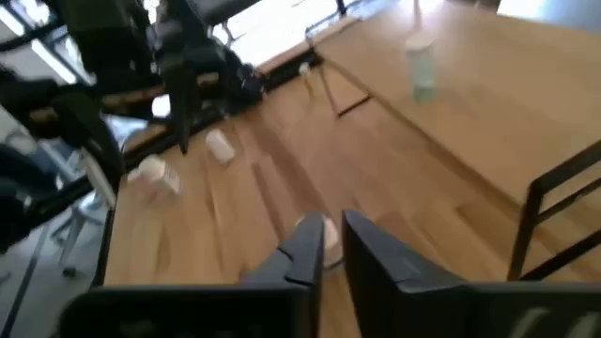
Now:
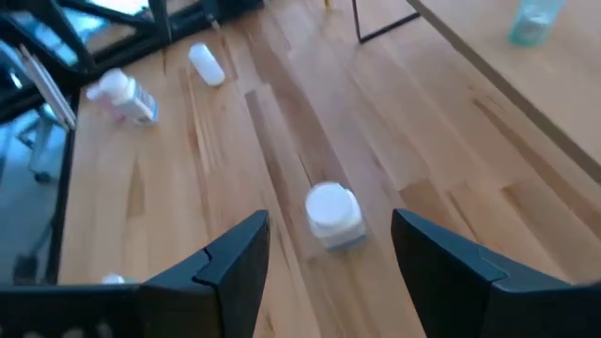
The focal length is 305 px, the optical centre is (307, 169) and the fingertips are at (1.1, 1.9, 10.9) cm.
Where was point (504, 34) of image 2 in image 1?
[410, 95]
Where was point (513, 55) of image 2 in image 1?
[419, 109]
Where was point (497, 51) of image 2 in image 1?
[407, 106]
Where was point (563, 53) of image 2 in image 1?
[447, 104]
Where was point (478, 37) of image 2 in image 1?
[395, 98]
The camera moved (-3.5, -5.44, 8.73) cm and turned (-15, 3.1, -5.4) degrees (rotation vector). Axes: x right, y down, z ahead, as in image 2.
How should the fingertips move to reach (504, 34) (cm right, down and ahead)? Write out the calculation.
Same point in image 1: (410, 95)
Lens distortion: small
Corrected for the turn = (410, 95) rotated by (15, -3.1, 5.4) degrees = (412, 16)
Shift in x = 412 − 504 = -92 px
Pixels from centre = 412 − 307 = 105 px
Depth = (focal length × move right − pixels from centre × move ahead) / shift = (305 × (-3.5) − 105 × 8.73) / (-92) = (-1067.5 − 916.65) / (-92) = -1984.15 / (-92) = 21.6 cm
Right of the camera ≈ 14.2 cm
Down from the camera ≈ -9.7 cm
Offset = (right, down, depth) − fingertips = (14.2, -9.7, 21.6) − (1.1, 1.9, 10.9) = (13.1, -11.6, 10.7) cm
Would closing now pinch that exact spot? no
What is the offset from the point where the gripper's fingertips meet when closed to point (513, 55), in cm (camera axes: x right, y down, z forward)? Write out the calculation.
Same point in image 1: (419, 109)
Lens distortion: small
Corrected for the turn = (419, 109) rotated by (15, -3.1, 5.4) degrees = (419, 33)
Shift in x = 419 − 513 = -94 px
Pixels from centre = 419 − 307 = 112 px
Depth = (focal length × move right − pixels from centre × move ahead) / shift = (305 × (-3.5) − 112 × 8.73) / (-94) = (-1067.5 − 977.76) / (-94) = -2045.26 / (-94) = 21.8 cm
Right of the camera ≈ 14.9 cm
Down from the camera ≈ -8.3 cm
Offset = (right, down, depth) − fingertips = (14.9, -8.3, 21.8) − (1.1, 1.9, 10.9) = (13.8, -10.2, 10.9) cm
Would closing now pinch that exact spot? no
